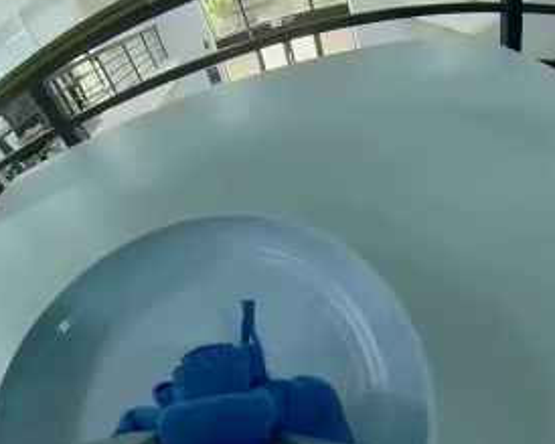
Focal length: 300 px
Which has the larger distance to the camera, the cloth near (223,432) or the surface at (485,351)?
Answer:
The surface at (485,351)
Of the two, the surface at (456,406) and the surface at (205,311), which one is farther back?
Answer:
The surface at (205,311)
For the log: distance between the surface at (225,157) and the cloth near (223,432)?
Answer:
0.342 m
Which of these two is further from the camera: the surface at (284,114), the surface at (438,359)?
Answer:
The surface at (284,114)
